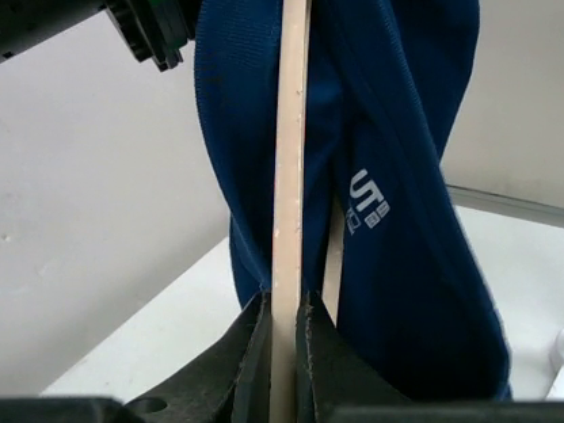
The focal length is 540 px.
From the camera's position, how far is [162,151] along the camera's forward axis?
763 millimetres

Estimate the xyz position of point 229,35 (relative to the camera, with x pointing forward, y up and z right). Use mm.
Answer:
(160, 51, -15)

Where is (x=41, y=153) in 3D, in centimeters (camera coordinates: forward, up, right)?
(65.8, 6.9, -28.8)

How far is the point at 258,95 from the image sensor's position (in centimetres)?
17.0

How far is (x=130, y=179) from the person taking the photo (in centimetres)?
74.2

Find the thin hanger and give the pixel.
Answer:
[293,111]

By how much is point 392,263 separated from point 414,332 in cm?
2.8

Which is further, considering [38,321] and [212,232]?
[212,232]

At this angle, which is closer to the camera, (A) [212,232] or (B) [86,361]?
(B) [86,361]

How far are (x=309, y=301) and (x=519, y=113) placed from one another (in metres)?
0.582

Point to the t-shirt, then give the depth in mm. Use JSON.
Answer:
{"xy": [412, 179], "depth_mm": 177}

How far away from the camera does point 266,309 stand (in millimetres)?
129

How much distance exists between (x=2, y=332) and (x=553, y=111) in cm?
71.8

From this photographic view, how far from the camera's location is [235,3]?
15.8 centimetres

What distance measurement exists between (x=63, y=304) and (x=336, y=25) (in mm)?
657

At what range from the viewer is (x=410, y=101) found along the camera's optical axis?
0.560 ft

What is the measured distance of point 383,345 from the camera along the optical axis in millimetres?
202

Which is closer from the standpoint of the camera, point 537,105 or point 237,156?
point 237,156

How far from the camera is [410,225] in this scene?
18.6 cm
